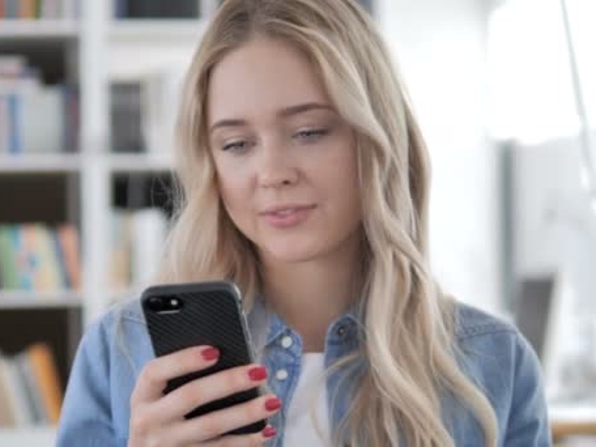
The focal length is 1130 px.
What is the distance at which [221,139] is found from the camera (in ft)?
4.15

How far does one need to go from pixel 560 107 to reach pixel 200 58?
3.50 metres

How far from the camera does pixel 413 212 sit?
1369mm

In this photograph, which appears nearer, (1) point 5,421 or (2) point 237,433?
(2) point 237,433

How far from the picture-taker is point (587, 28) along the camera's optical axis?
4077mm

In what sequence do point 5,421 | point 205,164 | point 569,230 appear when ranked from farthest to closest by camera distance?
1. point 569,230
2. point 5,421
3. point 205,164

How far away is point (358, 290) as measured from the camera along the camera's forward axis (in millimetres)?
1346

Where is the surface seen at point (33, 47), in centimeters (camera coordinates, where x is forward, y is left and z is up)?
(357, 84, 56)

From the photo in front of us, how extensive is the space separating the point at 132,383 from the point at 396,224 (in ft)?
1.16

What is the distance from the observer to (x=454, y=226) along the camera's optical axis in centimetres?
509

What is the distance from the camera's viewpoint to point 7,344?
143 inches

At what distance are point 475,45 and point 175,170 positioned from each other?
12.9ft

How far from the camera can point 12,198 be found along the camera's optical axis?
12.0ft

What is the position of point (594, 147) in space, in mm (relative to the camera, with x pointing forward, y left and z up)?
(2001, -522, 135)

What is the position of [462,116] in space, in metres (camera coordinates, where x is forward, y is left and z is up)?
(5.10, -0.74, 0.48)

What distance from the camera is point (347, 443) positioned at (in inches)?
49.3

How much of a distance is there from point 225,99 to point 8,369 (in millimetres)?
2342

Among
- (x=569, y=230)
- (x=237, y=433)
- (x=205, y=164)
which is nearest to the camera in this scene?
(x=237, y=433)

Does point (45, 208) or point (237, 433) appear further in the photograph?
point (45, 208)

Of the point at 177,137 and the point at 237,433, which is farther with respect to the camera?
the point at 177,137

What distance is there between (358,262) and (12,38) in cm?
237

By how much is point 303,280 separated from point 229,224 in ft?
0.38

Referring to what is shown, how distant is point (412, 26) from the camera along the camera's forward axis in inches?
199
